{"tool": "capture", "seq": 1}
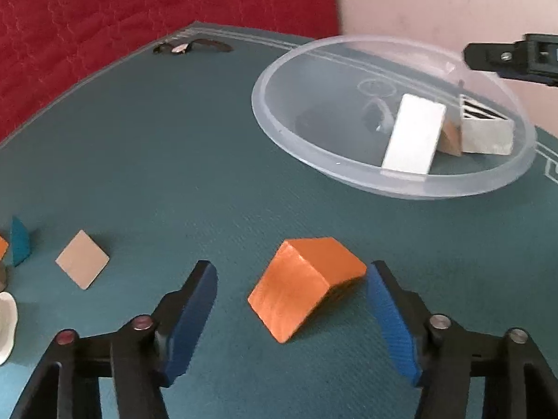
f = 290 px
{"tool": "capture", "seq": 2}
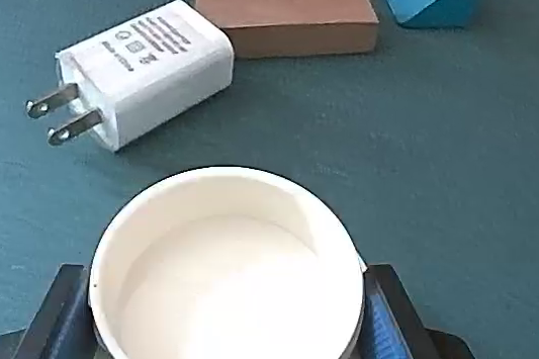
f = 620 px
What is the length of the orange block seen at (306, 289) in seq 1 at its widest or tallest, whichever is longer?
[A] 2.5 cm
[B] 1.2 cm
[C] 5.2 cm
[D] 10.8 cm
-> C
